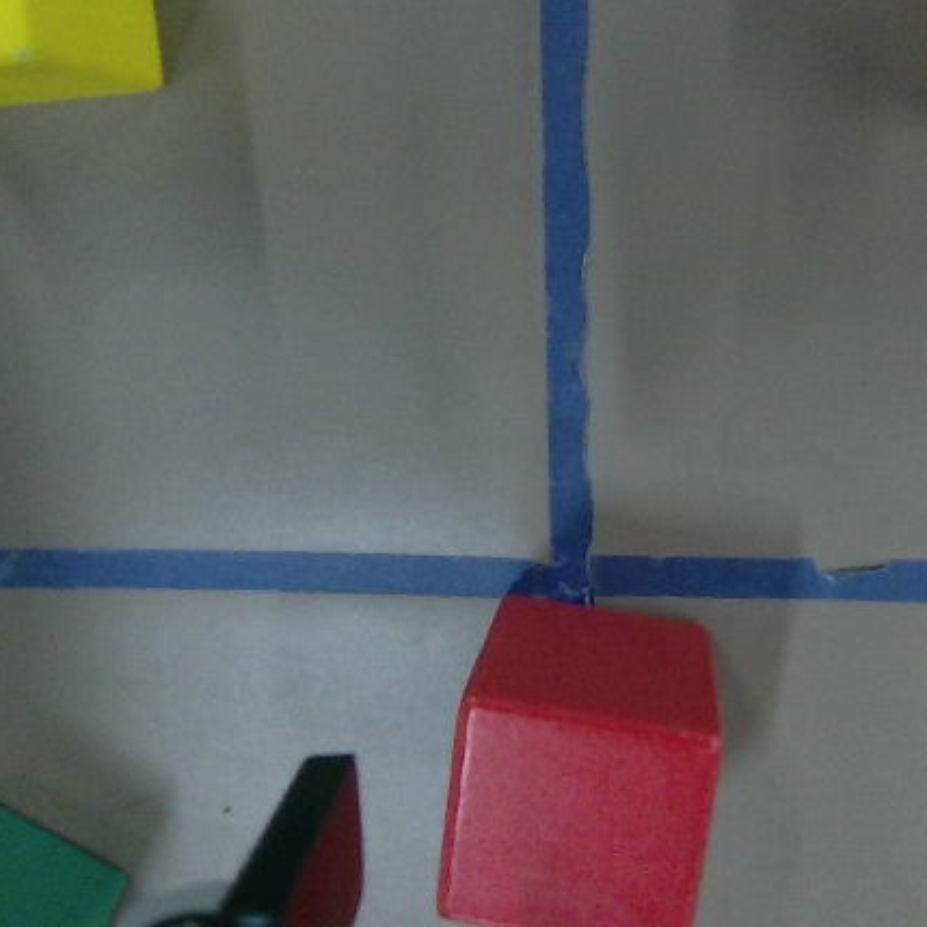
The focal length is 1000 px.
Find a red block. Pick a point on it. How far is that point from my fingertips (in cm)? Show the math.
Where the fingertips would meet: pixel (659, 776), depth ≈ 16.0 cm
Red block: pixel (590, 737), depth ≈ 18.2 cm
Forward = object depth - fingertip depth = 18.2 - 16.0 = 2.2 cm
Right of the fingertips ≈ -1.1 cm
Down from the fingertips ≈ 0.1 cm
Distance = sqrt(forward^2 + right^2 + down^2) = sqrt(2.2^2 + (-1.1)^2 + 0.1^2) = 2.5 cm
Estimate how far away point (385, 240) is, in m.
0.217
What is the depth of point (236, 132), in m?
0.214
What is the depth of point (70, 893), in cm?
24.2
